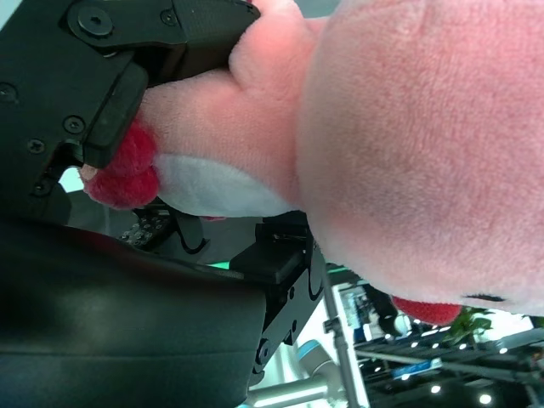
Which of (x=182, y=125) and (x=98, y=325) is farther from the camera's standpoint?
(x=182, y=125)

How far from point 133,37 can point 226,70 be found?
2.8 centimetres

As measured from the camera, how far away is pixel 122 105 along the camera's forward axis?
0.067 meters

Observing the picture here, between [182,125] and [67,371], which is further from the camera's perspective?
[182,125]

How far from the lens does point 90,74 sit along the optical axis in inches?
2.49

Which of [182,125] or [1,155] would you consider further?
[182,125]

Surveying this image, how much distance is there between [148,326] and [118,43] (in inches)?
2.18

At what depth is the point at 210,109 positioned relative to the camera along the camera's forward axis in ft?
0.286

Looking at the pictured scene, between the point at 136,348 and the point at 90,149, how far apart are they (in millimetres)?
38

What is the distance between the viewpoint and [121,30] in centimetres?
6.6

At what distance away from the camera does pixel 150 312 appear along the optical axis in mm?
63

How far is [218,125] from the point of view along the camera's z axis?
0.285ft

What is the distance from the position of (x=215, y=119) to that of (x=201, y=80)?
0.012 m

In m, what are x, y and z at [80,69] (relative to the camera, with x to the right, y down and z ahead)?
(-0.037, -0.026, 0.062)

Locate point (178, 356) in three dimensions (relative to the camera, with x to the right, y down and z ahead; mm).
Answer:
(-19, 30, 67)

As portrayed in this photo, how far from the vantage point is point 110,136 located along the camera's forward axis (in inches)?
2.57

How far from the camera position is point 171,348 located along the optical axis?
2.58 inches

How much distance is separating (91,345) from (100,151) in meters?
0.035

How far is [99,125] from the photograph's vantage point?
64mm

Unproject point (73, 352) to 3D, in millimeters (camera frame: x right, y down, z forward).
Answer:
(-33, 24, 54)
